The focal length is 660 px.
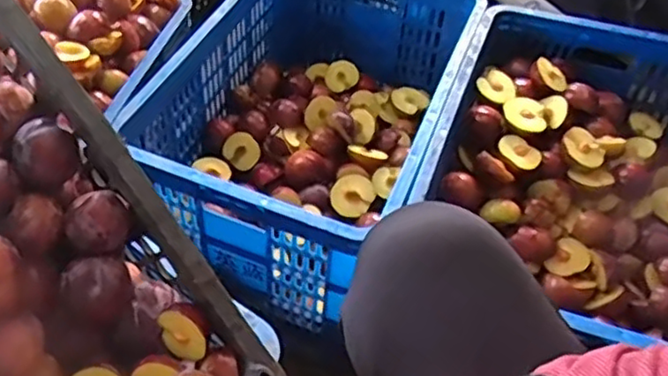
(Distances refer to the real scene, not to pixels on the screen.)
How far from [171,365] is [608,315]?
0.641m

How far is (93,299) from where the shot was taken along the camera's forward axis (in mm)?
539

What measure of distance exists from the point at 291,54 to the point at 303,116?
277mm

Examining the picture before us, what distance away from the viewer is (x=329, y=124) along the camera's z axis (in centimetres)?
102.0

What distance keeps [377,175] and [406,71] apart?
31.0 centimetres

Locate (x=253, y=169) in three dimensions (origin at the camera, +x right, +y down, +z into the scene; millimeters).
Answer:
(-119, -27, 970)

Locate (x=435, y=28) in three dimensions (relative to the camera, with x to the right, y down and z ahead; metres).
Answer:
(0.168, -0.266, 1.110)

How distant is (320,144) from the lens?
3.294 ft

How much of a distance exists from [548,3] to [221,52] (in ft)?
1.656

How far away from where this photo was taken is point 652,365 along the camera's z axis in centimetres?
33.9

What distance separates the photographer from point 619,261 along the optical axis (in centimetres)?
92.1

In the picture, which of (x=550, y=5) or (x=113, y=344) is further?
(x=550, y=5)

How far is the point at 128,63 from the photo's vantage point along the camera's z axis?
0.867m

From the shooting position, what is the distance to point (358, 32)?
3.885 ft

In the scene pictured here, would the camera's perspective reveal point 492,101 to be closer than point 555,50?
Yes

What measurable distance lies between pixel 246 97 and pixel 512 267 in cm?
67.5

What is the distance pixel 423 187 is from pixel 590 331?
8.96 inches

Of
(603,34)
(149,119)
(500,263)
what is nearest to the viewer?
(500,263)

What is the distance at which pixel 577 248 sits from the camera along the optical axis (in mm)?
901

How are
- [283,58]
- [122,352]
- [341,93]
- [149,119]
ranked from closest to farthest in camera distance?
[122,352] < [149,119] < [341,93] < [283,58]

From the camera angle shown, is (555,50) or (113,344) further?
(555,50)

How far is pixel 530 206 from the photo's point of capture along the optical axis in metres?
0.900

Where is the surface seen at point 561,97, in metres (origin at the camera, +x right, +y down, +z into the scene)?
(0.315, -0.126, 0.935)
